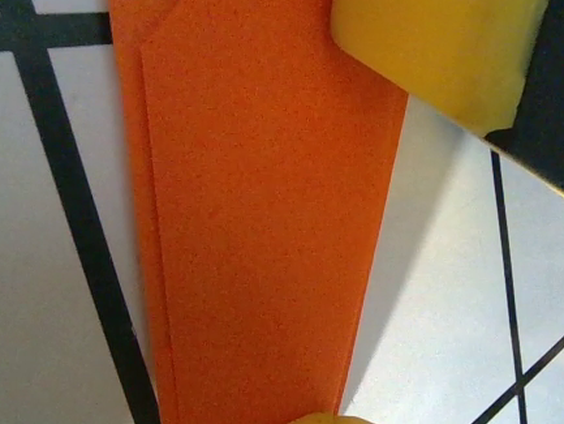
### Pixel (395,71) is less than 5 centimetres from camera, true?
No

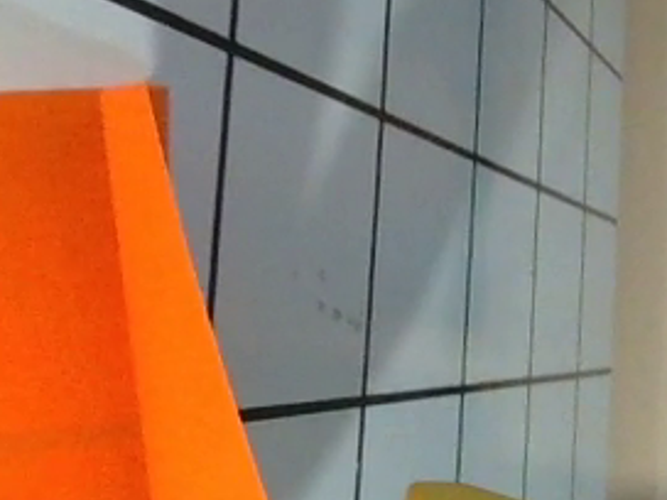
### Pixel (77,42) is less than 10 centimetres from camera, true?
No

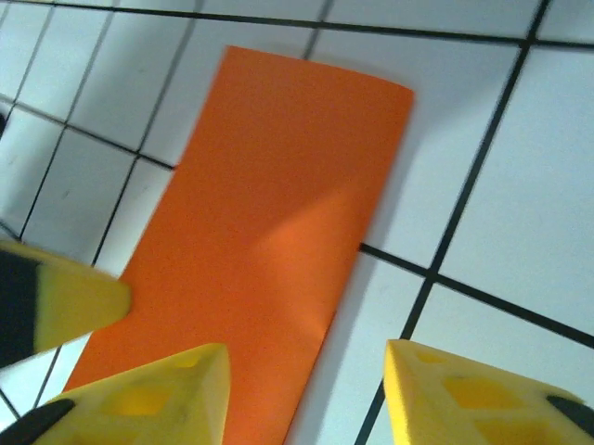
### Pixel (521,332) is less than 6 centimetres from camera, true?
No

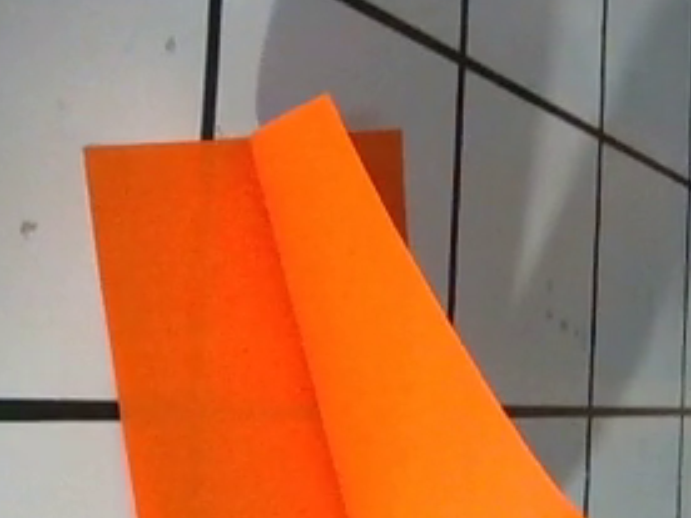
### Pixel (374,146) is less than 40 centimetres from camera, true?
Yes

